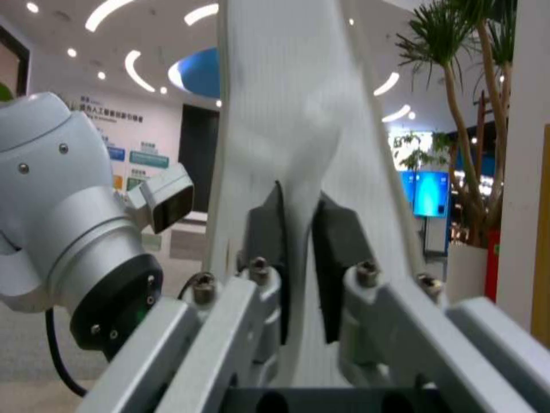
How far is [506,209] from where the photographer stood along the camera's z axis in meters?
1.445

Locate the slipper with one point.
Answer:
[292, 115]

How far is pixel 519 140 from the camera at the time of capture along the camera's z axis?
141.7 cm

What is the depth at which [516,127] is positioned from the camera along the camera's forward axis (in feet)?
4.711

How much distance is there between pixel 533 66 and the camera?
1.386 meters

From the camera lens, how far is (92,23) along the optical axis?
16.532ft

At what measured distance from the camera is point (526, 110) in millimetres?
1400

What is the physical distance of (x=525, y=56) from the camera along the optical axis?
1425mm

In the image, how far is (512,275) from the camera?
138.6 cm
